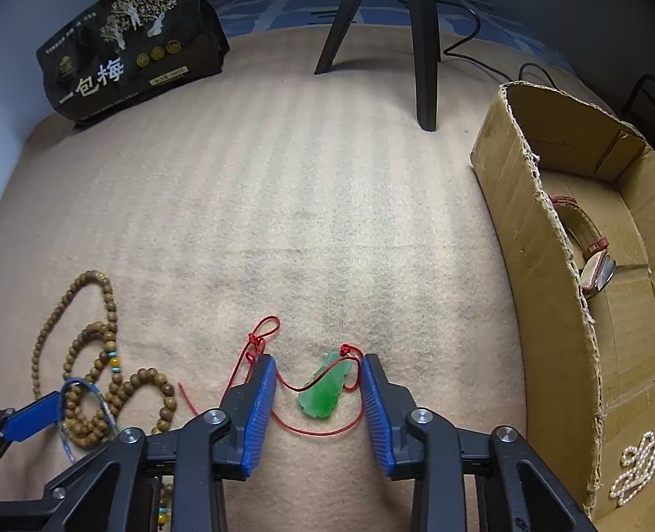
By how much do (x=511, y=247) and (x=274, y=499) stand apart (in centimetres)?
16.2

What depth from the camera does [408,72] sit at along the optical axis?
0.217m

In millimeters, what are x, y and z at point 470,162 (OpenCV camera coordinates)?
(93, -69, 163)

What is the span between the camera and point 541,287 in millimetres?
90

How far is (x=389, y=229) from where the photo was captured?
5.80 inches

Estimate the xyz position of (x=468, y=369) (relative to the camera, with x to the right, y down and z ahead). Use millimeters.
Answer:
(65, 46, 114)

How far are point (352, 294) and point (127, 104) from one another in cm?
34.7

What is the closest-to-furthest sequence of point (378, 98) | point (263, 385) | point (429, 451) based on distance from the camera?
point (429, 451), point (263, 385), point (378, 98)

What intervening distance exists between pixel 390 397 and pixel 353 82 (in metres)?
0.236

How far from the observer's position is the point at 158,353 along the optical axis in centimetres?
12.9

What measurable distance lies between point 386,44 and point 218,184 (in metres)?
0.246

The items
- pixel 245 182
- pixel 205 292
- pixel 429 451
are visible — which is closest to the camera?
pixel 429 451

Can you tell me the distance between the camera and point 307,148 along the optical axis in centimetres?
17.7

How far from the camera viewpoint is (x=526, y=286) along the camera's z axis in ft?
0.347

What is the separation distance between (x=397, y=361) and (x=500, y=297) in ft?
0.206

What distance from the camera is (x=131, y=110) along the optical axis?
0.243m

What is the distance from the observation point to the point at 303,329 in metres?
0.129

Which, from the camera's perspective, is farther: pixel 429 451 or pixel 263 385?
pixel 263 385

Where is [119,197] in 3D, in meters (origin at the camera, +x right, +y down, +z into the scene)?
(-0.163, -0.058, 0.181)

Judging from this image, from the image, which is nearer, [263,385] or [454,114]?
[263,385]

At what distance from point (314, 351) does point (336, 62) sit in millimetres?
260

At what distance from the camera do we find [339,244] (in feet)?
0.478
